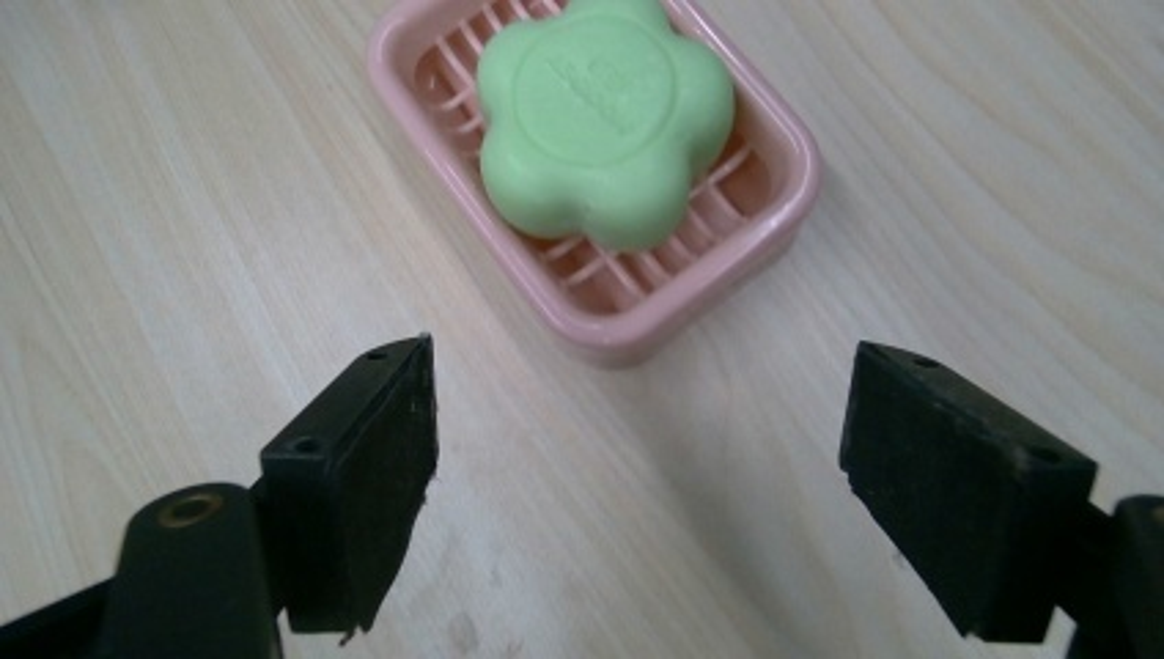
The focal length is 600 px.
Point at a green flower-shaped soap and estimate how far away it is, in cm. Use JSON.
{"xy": [605, 116], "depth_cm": 13.7}
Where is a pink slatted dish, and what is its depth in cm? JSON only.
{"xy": [770, 218], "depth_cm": 15.1}
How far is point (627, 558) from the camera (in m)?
0.171
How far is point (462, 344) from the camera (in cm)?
18.6
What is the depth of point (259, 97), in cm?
20.8
